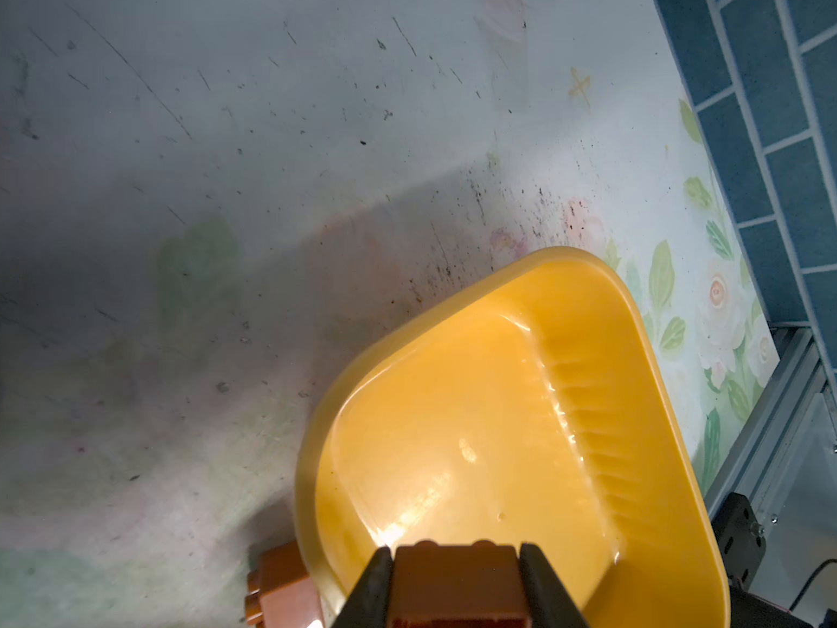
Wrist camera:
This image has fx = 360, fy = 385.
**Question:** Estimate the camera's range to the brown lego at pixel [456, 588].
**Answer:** 7.6 cm

